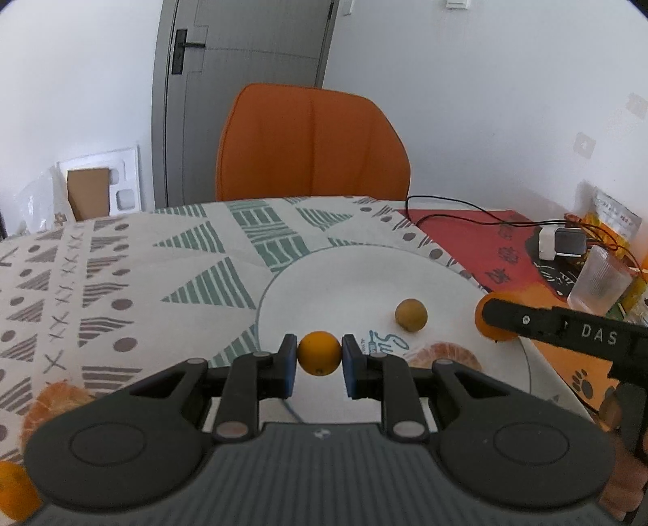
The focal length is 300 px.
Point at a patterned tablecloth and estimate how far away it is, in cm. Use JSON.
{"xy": [121, 283], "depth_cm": 22.7}
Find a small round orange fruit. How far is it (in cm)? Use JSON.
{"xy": [318, 353], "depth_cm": 13.2}
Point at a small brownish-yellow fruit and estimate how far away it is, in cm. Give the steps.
Location: (411, 314)
Edges: (399, 303), (423, 327)
Apparent size = √((423 - 399)² + (327 - 303)²) = 34 px
Actual size ≈ 2.8 cm
Depth = focal length · actual size / apparent size = 300 · 2.8 / 34 = 24.7 cm
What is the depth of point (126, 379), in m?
0.161
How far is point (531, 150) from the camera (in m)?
0.606
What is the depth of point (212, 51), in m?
1.069
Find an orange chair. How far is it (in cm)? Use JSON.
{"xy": [312, 141], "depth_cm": 65.5}
